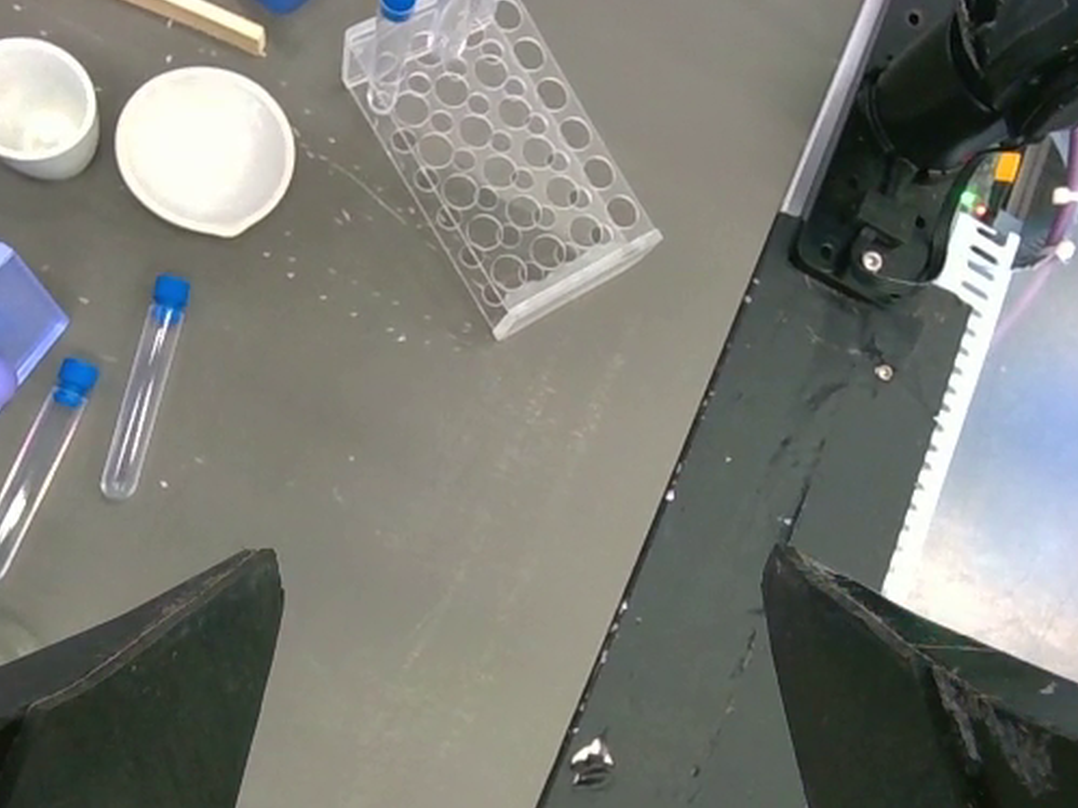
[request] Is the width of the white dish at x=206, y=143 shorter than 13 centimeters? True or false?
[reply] True.
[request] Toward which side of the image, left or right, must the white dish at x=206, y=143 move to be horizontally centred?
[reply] Right.
